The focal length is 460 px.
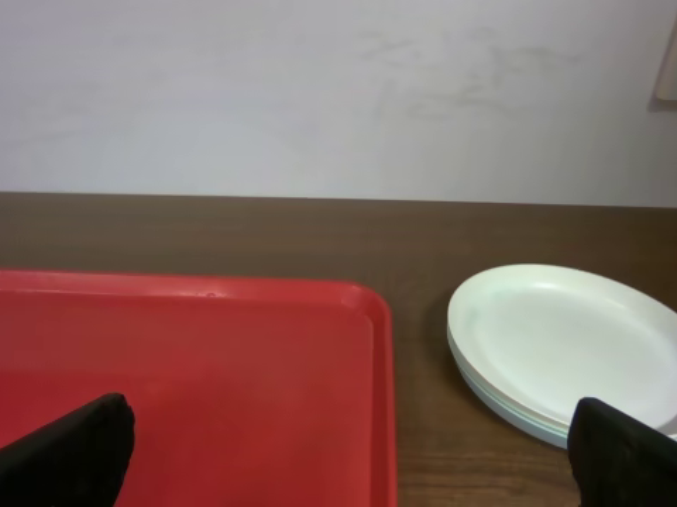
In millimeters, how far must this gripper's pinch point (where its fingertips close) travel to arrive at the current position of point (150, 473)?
225

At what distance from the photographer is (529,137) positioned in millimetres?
570

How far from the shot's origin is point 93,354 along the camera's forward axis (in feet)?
1.165

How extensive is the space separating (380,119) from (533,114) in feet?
0.622

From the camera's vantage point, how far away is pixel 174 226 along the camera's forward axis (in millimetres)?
554

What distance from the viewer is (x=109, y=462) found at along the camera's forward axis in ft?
0.287

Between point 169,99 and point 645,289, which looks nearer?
point 645,289

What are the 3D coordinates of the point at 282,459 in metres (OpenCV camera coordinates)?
(-0.033, 0.124, 0.274)

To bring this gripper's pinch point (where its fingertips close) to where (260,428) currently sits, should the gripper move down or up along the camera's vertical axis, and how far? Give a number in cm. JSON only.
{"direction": "down", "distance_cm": 7.8}

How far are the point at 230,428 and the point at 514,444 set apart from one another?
0.589 ft

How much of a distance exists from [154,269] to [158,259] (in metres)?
0.022

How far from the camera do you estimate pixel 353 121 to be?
57.6 cm

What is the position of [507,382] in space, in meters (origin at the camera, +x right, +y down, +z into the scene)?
(0.118, 0.091, 0.318)

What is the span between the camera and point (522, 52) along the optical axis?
524 millimetres

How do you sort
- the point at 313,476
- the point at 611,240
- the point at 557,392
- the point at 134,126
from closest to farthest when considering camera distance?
the point at 313,476 → the point at 557,392 → the point at 611,240 → the point at 134,126

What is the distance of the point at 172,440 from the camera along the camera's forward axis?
0.287 meters

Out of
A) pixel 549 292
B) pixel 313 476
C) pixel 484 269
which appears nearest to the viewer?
pixel 313 476

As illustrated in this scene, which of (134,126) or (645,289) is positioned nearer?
(645,289)

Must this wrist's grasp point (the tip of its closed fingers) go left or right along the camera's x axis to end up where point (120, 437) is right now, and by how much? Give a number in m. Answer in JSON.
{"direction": "left", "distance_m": 0.045}

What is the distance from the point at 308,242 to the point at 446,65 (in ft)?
0.874

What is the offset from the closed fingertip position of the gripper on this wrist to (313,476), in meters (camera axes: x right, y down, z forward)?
(-0.016, 0.095, 0.169)

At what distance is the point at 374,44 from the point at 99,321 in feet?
1.356

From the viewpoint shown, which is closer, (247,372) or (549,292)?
(247,372)

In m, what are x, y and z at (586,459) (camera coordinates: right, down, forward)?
(0.048, 0.040, 0.087)

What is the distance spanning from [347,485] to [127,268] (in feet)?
1.069

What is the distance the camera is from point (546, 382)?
1.049 ft

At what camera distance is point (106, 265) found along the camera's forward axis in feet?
1.560
